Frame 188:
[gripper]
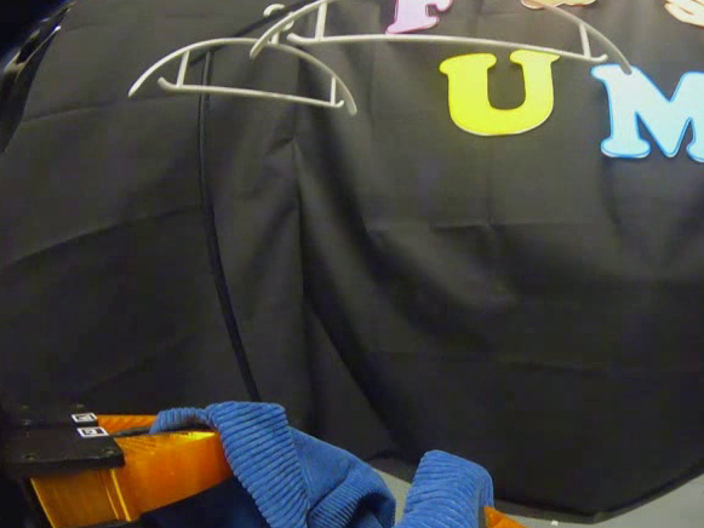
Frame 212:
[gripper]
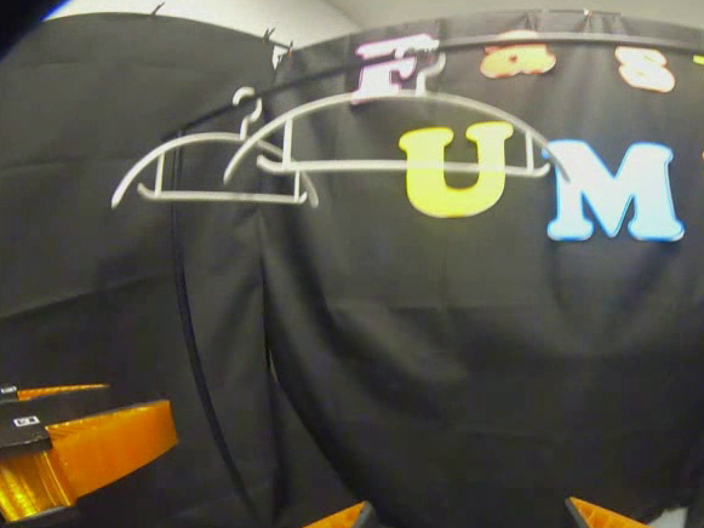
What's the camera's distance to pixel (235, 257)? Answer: 103.2 centimeters
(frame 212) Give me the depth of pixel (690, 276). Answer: 65.8 centimeters
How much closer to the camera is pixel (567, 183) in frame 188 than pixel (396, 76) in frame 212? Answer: 36.1 centimeters
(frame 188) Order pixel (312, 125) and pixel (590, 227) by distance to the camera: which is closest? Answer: pixel (590, 227)
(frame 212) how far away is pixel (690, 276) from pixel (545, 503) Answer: 81.7 centimeters
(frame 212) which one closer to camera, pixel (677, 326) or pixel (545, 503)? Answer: pixel (677, 326)
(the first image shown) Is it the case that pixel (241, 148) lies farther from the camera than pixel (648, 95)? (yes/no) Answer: yes
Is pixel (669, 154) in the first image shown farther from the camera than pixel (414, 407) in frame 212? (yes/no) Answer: no
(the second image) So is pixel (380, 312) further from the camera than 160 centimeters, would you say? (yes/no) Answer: no
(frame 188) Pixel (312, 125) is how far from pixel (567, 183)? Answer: 66.3 centimeters
